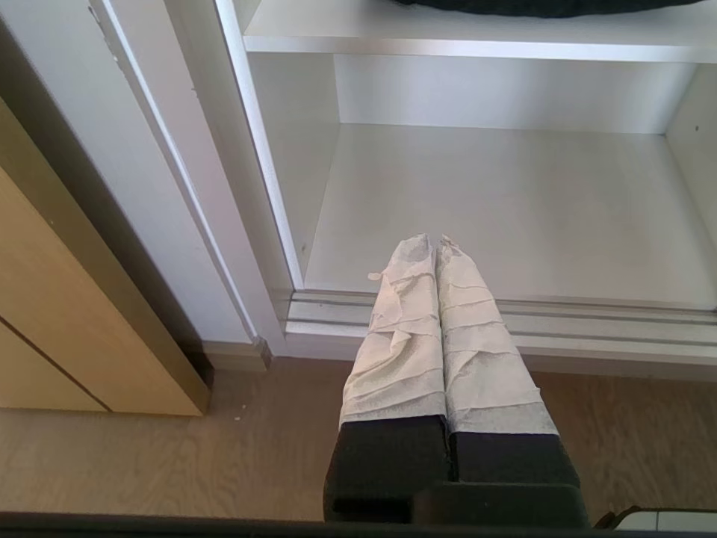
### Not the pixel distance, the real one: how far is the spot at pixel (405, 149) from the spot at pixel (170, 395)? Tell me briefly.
Between the spot at pixel (405, 149) and the spot at pixel (170, 395), the distance is 29.5 in.

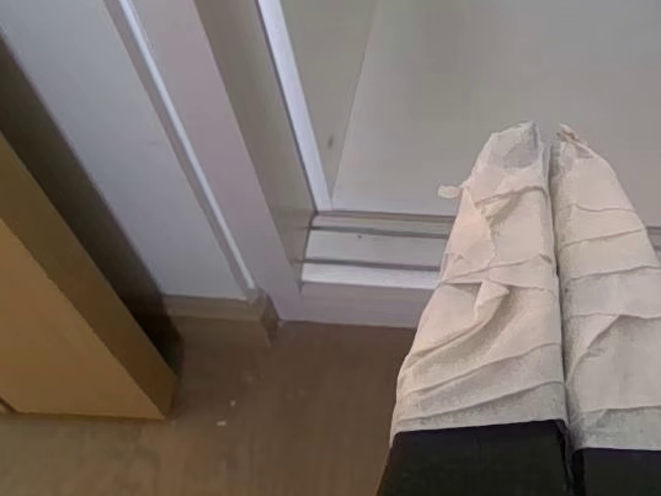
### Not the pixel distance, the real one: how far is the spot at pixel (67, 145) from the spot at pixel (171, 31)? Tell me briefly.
Between the spot at pixel (67, 145) and the spot at pixel (171, 31), the distance is 6.7 in.

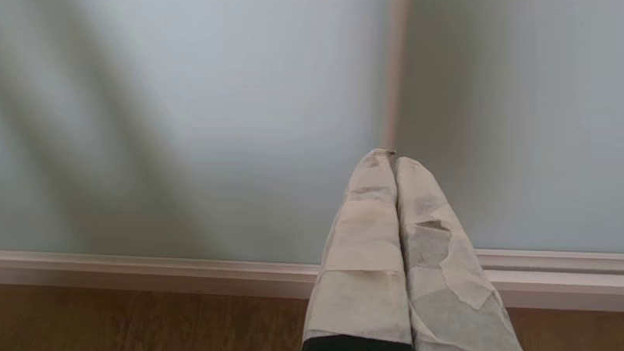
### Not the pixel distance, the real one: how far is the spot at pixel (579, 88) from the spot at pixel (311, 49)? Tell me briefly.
Between the spot at pixel (579, 88) and the spot at pixel (311, 49), the distance is 10.9 in.

